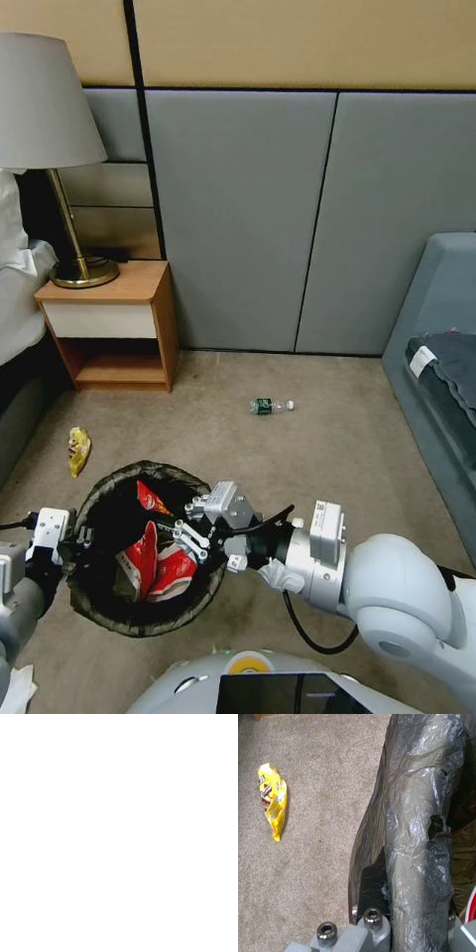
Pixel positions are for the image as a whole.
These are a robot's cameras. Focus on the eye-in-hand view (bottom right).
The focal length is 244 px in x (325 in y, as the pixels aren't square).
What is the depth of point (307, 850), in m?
0.587
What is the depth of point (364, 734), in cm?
75.7
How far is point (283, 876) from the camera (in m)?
0.561
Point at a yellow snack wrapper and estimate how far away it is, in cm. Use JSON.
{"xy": [273, 799], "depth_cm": 63.7}
